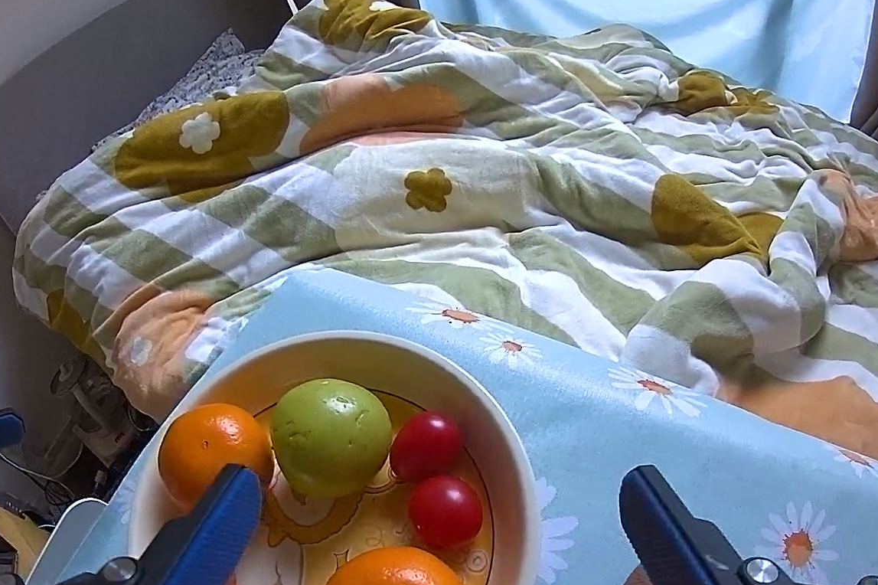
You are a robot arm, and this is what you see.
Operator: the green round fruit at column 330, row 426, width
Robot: Looks like 5.3 cm.
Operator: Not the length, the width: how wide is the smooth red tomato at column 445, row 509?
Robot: That'd be about 2.9 cm.
